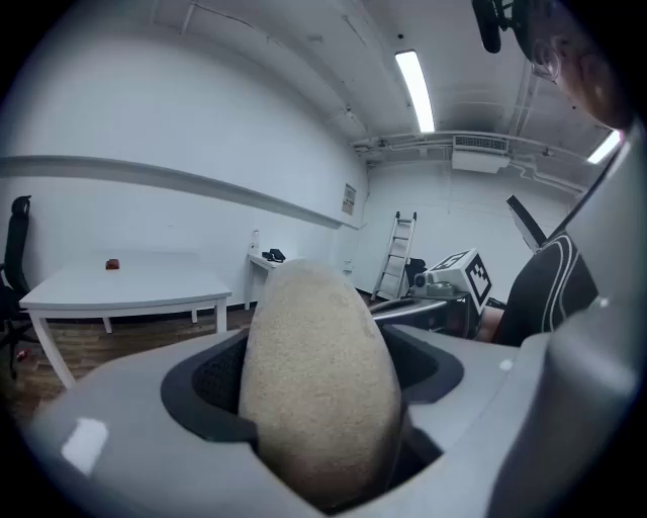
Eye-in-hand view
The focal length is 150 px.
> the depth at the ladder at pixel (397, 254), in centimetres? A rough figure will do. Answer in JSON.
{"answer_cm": 275}
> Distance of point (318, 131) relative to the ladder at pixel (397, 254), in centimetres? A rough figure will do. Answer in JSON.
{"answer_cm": 249}
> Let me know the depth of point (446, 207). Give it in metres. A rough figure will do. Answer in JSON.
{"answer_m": 2.20}
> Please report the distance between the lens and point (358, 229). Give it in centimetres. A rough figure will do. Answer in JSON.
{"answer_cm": 318}
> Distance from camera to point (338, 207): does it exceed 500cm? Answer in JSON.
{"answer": false}
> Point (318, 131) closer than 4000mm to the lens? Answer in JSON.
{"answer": true}
